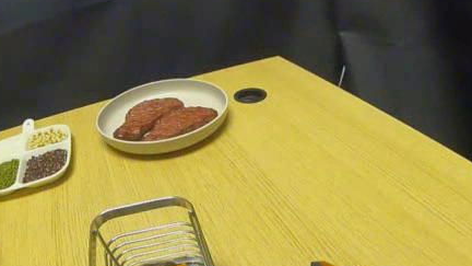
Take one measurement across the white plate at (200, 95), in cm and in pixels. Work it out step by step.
Real size ≈ 20.2 cm
Edges: (98, 129), (228, 103)
Apparent size = √((228 - 98)² + (129 - 103)²) = 133 px
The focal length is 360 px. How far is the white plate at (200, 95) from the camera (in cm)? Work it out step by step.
Distance = focal length × real size / apparent size = 360 × 20.2 / 133 = 54.7 cm
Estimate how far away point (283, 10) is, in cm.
88.9
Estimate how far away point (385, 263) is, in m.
0.257
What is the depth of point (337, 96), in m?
0.580
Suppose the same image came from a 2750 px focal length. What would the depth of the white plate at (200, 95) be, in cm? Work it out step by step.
Distance = focal length × real size / apparent size = 2750 × 20.2 / 133 = 417.7 cm
